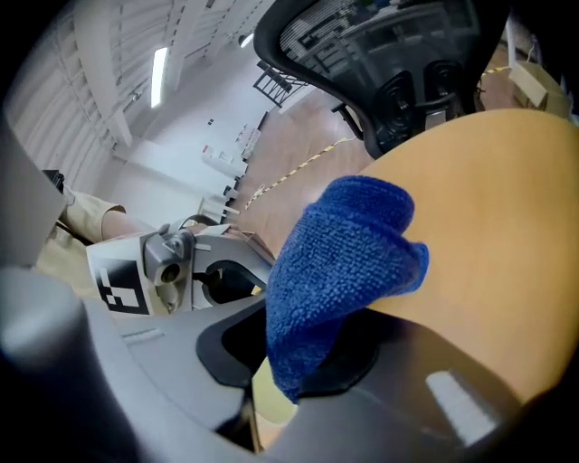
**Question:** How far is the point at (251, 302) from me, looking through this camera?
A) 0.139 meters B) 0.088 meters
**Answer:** B) 0.088 meters

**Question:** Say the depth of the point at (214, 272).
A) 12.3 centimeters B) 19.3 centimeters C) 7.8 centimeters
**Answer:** A) 12.3 centimeters

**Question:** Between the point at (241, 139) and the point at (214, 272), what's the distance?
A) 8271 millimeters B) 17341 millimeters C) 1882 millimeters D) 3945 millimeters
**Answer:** D) 3945 millimeters

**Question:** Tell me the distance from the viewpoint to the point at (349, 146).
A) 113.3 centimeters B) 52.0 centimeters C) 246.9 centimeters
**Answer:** A) 113.3 centimeters

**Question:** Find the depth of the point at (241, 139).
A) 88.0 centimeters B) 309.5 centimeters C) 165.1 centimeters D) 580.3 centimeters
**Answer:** B) 309.5 centimeters

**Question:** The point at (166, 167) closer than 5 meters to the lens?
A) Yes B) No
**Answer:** A) Yes

